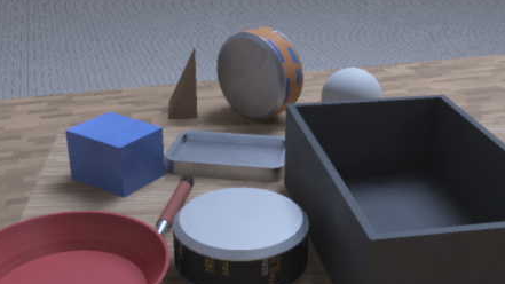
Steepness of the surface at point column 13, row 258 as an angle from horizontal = 58°
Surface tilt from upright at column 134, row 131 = 90°
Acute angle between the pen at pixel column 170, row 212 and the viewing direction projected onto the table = 9°
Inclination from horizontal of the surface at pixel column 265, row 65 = 90°
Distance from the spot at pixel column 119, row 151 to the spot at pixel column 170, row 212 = 6.3 centimeters
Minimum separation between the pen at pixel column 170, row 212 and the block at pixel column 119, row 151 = 2.5 centimeters
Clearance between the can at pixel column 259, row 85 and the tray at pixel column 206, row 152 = 4.7 centimeters
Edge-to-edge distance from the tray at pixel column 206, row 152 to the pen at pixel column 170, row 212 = 2.0 centimeters
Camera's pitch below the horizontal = 24°
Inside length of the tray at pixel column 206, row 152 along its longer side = 9.0 centimeters
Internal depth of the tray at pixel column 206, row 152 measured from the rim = 0.8 centimeters
